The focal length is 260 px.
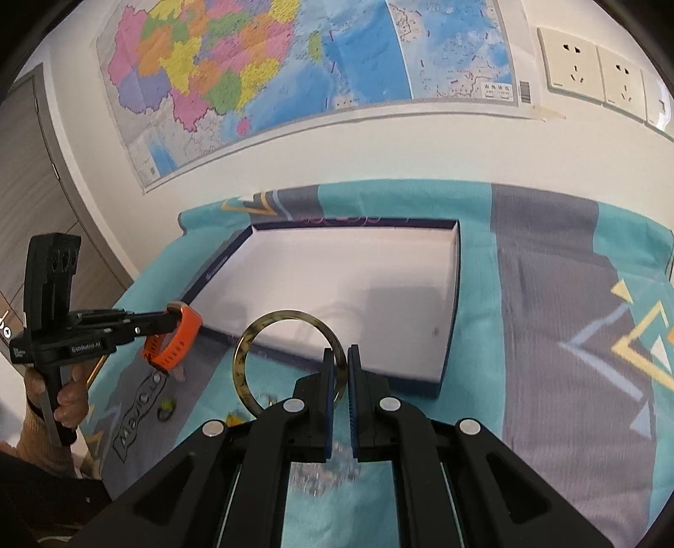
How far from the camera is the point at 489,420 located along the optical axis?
0.447 ft

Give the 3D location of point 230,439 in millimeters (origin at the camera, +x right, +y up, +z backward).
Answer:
(-33, -44, -64)

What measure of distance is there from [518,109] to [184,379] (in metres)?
0.49

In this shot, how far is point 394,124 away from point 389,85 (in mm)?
56

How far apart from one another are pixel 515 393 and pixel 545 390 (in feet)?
0.08

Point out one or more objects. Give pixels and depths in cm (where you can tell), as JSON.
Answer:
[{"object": "orange band", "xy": [175, 344]}, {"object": "tortoiseshell bangle", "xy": [242, 358]}, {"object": "box", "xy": [417, 384], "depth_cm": 14.9}]

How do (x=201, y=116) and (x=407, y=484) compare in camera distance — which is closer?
(x=407, y=484)

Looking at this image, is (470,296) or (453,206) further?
(453,206)

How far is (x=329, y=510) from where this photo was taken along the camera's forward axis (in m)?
0.12

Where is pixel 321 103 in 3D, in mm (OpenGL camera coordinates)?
(-24, 261, -289)

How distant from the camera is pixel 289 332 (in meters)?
0.24

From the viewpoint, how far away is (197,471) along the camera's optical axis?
4.5cm

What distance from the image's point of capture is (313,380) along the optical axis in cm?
9.5

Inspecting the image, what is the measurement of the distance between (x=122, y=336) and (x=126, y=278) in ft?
4.69

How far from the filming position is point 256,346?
0.21 metres

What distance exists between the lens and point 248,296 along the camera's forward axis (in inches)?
11.68

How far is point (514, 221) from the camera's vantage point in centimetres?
27.3

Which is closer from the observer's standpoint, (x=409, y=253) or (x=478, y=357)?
(x=478, y=357)
